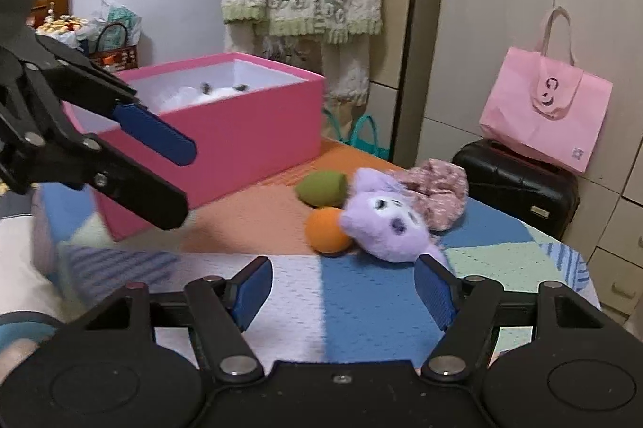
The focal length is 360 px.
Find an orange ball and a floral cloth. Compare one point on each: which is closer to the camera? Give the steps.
Orange ball: at (327, 231), depth: about 29.3 cm
Floral cloth: at (437, 187), depth: about 35.3 cm
Comparison: 29.3 < 35.3
Closer: orange ball
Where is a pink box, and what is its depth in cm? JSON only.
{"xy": [232, 136], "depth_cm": 34.2}
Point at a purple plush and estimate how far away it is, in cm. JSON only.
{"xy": [390, 226], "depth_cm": 28.0}
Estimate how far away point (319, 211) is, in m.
0.305
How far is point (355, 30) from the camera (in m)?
1.112
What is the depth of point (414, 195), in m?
0.344
